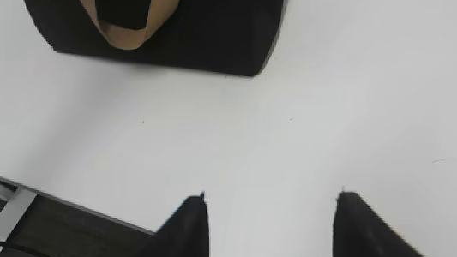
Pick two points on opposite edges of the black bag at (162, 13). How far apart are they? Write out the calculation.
Actual span ≈ 25.9 cm
Opposite edges: (30, 13), (280, 13)
Span in the image = 280 - 30 = 250 px
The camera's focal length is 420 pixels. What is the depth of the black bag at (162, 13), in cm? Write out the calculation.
Distance = focal length × actual span / span in the image = 420 × 25.9 / 250 = 43.5 cm
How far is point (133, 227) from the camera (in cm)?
38.0
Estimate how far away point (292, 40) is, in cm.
47.8
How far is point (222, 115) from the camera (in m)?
0.430
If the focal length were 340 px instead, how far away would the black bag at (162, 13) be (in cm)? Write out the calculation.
Distance = focal length × actual span / span in the image = 340 × 25.9 / 250 = 35.2 cm
